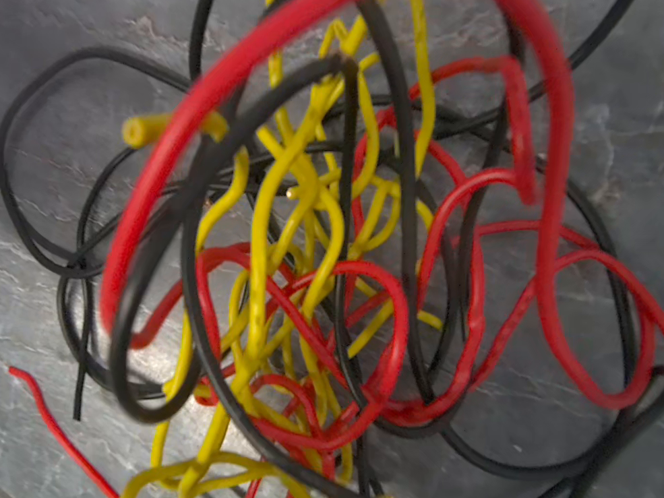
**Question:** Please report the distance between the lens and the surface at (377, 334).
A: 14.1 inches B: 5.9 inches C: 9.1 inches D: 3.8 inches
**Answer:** B

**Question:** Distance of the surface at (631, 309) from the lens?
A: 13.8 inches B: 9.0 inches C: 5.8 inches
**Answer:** C

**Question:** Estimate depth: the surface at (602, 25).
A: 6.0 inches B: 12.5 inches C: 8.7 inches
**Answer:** A

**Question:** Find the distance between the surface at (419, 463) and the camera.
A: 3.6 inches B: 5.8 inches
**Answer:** B

